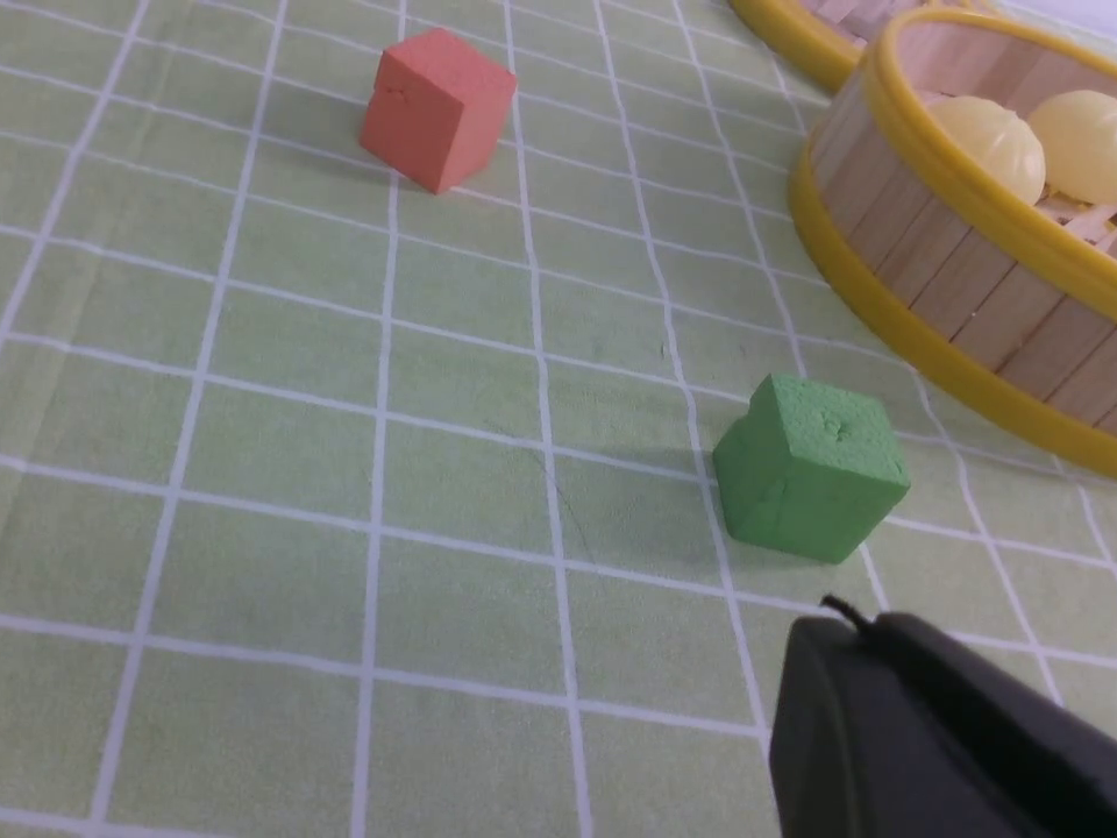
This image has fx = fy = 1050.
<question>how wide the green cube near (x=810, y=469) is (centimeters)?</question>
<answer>About 5 centimeters across.</answer>
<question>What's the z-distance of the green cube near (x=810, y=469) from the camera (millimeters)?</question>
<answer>Roughly 268 millimeters from the viewpoint.</answer>
